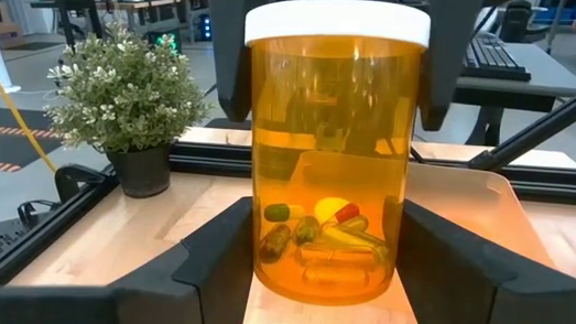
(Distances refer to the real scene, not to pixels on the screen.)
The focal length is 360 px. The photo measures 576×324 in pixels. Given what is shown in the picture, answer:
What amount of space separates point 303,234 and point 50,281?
384mm

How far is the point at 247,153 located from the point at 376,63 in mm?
509

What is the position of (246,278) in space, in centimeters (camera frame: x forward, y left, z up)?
(9.2, 1.1, -3.0)

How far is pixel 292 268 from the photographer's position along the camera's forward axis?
8.7 centimetres

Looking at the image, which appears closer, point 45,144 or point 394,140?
point 394,140

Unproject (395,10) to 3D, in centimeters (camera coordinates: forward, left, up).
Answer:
(7.1, -2.2, 3.1)

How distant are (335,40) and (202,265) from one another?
5.1cm

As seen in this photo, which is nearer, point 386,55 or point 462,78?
point 386,55

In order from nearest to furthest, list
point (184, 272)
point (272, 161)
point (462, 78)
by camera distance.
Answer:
point (184, 272), point (272, 161), point (462, 78)

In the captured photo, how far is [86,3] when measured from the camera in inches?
135.43

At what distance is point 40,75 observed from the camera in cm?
397.9

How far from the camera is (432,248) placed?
78mm

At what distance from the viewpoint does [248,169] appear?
542 mm

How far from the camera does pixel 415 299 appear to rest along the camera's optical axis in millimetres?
88

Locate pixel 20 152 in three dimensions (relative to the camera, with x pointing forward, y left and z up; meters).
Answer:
(2.462, 1.851, 0.065)

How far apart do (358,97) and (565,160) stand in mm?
669

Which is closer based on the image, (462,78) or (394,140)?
(394,140)

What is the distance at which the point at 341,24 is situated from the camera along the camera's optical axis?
7.0cm

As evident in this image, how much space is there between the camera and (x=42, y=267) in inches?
14.94

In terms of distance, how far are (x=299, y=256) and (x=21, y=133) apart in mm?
3373

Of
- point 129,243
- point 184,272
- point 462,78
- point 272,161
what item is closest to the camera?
point 184,272

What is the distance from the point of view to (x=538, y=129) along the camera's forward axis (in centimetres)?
44.5

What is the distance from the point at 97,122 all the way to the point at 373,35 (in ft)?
1.31
